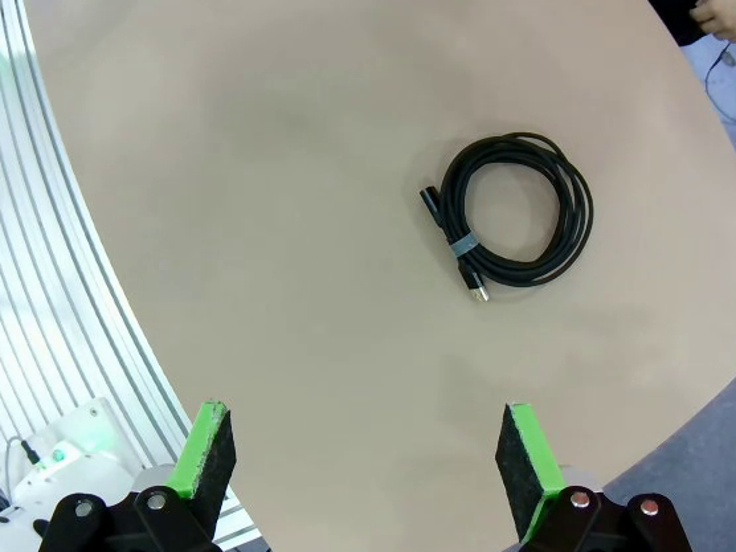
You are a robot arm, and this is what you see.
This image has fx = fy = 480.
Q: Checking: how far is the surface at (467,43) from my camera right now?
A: ~38.7 centimetres
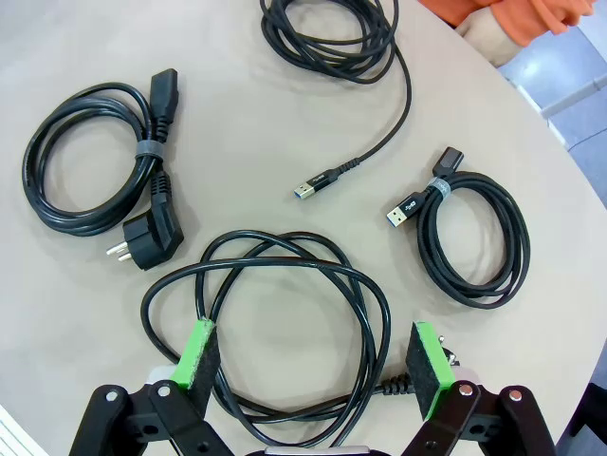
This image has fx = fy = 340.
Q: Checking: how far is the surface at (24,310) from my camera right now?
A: ~21.3 centimetres
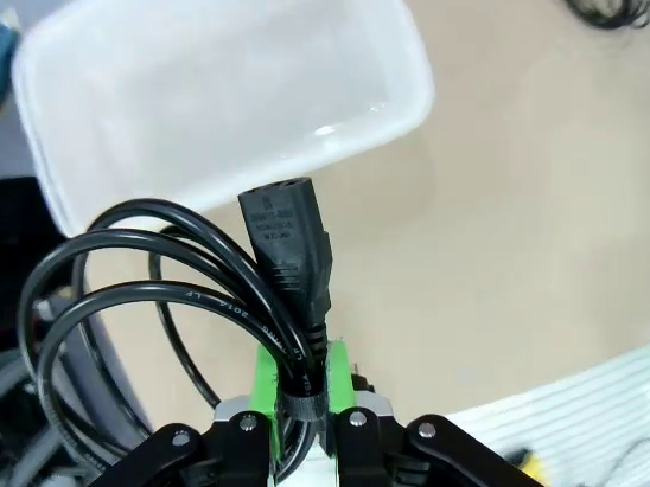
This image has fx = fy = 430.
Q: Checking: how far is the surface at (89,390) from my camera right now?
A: ~145.1 centimetres
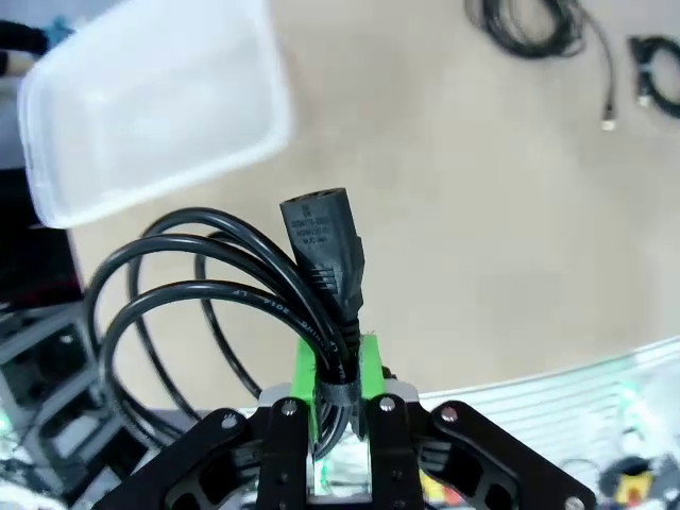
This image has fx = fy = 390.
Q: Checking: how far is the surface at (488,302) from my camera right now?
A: ~45.2 centimetres
